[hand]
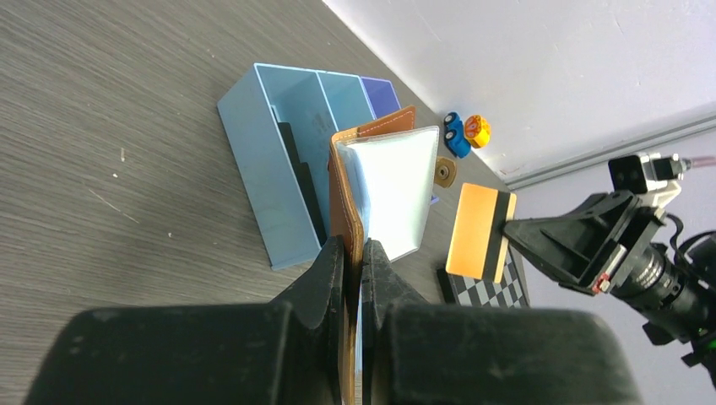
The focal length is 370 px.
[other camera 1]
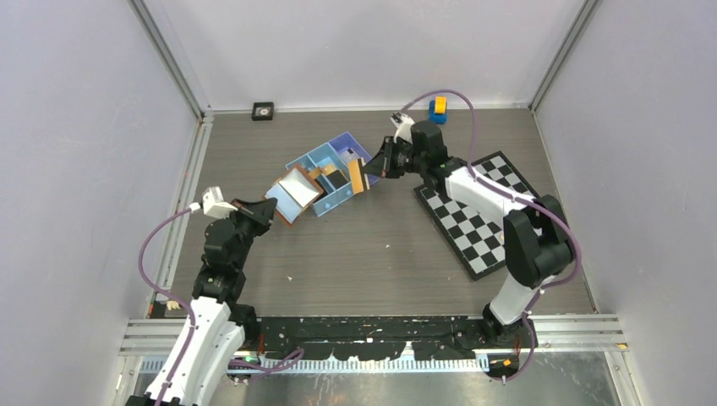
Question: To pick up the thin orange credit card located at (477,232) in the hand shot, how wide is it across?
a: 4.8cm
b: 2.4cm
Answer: a

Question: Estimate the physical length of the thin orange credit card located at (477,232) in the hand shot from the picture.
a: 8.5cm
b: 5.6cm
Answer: a

